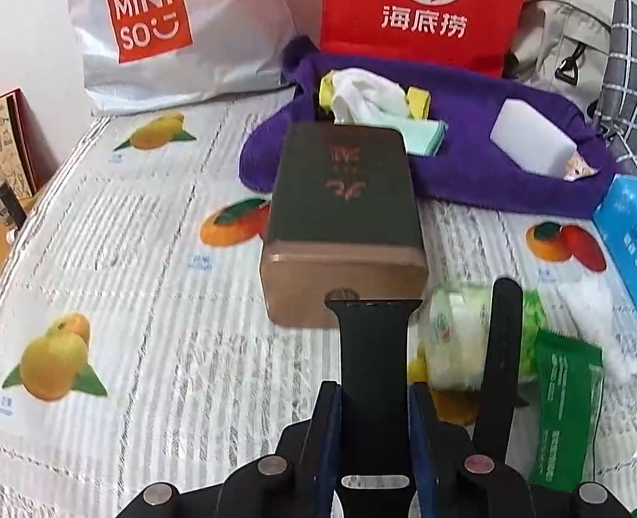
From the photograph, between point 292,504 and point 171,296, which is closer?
point 292,504

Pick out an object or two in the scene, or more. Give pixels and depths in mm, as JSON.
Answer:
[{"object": "short black watch strap", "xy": [374, 362], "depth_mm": 113}, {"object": "long black strap", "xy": [502, 356], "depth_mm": 181}, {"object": "bronze tin box", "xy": [345, 220], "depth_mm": 184}, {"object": "purple towel", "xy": [477, 171], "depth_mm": 263}, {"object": "white cloth", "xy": [363, 94], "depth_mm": 294}, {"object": "white block", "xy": [532, 141], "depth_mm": 292}]

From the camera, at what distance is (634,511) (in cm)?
12.7

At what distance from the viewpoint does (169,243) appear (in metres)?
0.258

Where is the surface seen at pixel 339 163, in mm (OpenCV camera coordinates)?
(11, -55, 213)

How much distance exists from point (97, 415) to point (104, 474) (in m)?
0.035

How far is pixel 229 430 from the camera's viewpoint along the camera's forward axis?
17.6 centimetres

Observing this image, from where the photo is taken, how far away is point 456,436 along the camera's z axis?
0.079 m

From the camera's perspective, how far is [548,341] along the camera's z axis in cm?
18.4

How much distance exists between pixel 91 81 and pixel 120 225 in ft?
0.753

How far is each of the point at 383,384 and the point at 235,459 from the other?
4.12 inches

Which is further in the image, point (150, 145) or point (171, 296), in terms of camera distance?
point (150, 145)

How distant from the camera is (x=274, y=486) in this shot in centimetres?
6.6

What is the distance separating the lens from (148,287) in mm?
234

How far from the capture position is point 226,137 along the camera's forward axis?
0.340 m

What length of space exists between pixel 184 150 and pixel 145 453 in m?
0.259

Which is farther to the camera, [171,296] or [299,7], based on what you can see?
[299,7]

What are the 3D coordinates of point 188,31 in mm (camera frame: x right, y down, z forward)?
(-128, -214, 295)
